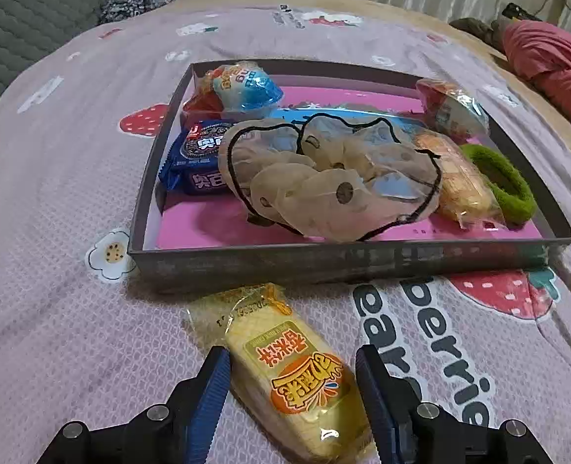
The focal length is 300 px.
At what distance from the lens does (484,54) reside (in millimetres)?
696

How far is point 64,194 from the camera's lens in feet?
0.585

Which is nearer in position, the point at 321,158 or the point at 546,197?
the point at 321,158

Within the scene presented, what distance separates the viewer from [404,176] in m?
0.135

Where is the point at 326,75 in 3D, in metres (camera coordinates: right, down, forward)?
(0.041, -0.165, 0.287)

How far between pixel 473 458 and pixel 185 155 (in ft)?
0.639

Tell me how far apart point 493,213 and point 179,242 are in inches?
7.78

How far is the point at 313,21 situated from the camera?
504 millimetres

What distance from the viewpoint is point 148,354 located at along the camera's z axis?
0.121 meters

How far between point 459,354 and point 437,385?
2.3 cm

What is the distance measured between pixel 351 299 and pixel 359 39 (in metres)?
0.461

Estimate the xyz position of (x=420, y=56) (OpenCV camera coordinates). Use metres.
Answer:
(0.212, -0.295, 0.403)

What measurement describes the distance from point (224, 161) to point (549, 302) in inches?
9.11

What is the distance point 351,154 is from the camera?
0.153m

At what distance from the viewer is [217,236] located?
0.549ft

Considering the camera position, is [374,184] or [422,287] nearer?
[374,184]

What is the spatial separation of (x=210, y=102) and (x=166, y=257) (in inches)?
5.50

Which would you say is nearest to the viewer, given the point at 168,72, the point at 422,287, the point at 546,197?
the point at 422,287

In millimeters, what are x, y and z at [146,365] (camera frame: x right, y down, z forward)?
(-64, 58, 118)

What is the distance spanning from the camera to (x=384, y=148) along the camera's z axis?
0.485 feet

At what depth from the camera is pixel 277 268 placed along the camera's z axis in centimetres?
13.9

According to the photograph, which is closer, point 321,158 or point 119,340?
point 119,340

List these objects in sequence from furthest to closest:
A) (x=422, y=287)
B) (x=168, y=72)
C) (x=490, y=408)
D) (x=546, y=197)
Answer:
(x=168, y=72) → (x=546, y=197) → (x=422, y=287) → (x=490, y=408)
